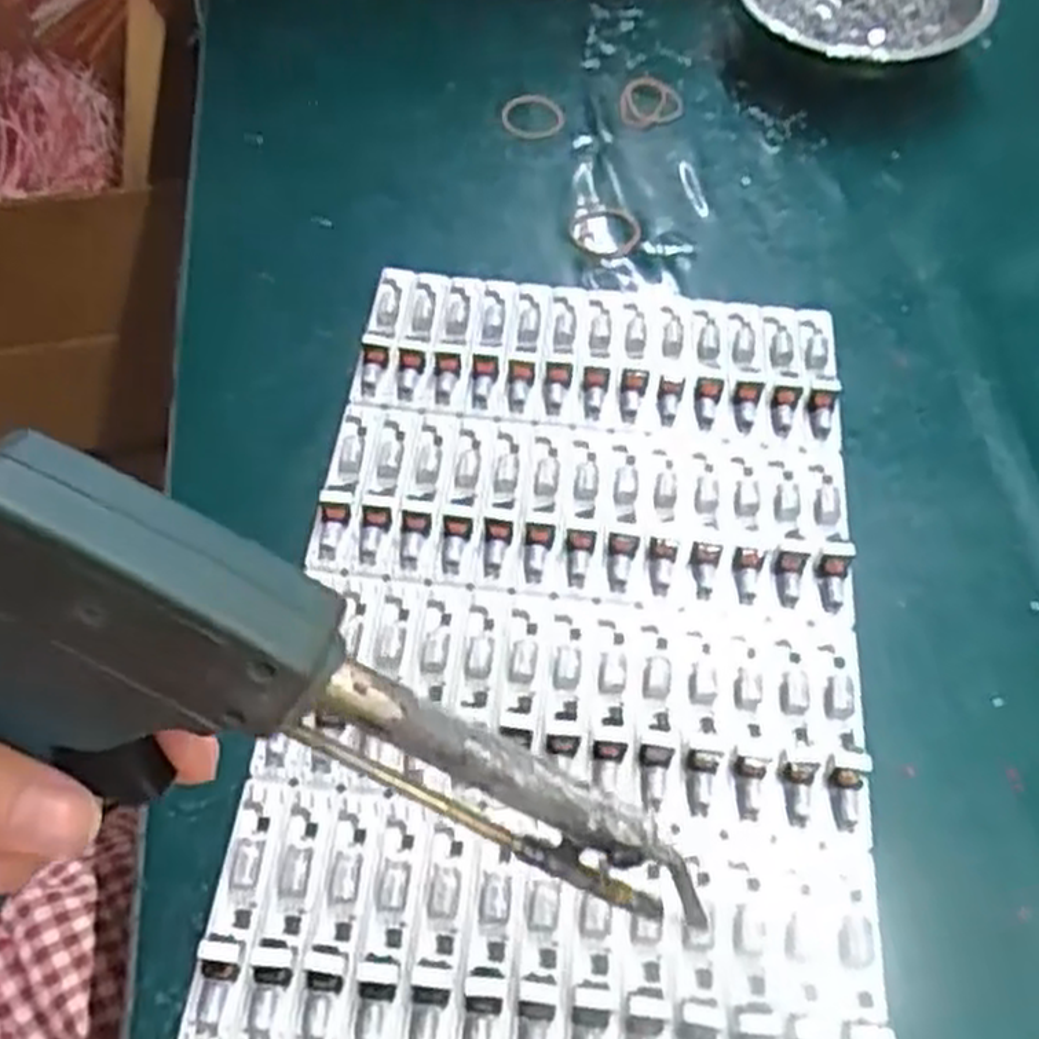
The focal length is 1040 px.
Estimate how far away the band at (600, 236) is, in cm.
47.3
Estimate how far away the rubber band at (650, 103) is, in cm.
53.1
